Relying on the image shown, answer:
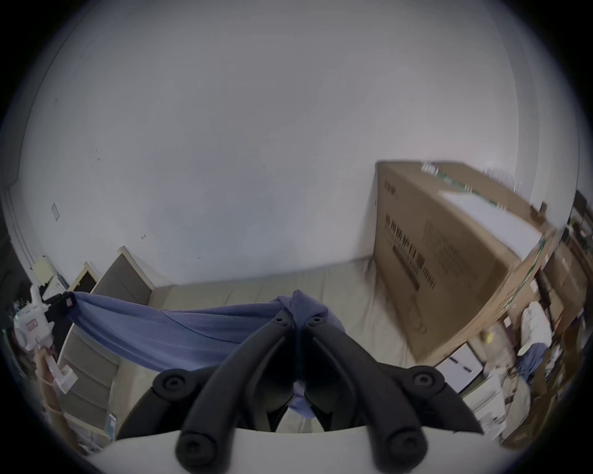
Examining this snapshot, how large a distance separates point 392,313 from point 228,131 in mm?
955

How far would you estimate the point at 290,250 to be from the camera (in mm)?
862

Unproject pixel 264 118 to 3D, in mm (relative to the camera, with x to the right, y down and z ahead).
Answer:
(-113, -418, 521)

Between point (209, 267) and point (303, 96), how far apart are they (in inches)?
36.89

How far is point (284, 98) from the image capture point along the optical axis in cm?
48.2

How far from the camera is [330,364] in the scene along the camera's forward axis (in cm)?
6.0

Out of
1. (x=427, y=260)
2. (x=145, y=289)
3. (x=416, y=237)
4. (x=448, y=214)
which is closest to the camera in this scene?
(x=448, y=214)

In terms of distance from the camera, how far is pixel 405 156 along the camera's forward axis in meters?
0.607

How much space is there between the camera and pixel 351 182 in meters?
0.678

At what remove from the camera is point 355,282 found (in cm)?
78.7

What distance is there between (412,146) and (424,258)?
0.488 meters

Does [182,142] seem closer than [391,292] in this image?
Yes

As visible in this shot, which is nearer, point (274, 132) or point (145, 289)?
point (274, 132)

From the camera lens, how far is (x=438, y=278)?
0.355 metres

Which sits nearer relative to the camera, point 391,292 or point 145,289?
point 391,292

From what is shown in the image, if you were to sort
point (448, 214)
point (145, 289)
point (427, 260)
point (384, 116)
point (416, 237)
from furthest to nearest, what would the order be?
point (145, 289) > point (384, 116) > point (416, 237) > point (427, 260) > point (448, 214)

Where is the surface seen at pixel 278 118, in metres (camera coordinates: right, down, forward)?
(-0.063, -0.418, 0.524)

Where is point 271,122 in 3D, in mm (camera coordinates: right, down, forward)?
(-89, -405, 531)

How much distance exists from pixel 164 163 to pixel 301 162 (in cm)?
58.4

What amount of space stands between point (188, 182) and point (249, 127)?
0.344 m

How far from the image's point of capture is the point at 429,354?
1.178 ft

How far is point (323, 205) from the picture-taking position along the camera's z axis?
0.736 metres

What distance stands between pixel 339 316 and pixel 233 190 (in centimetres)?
67.3
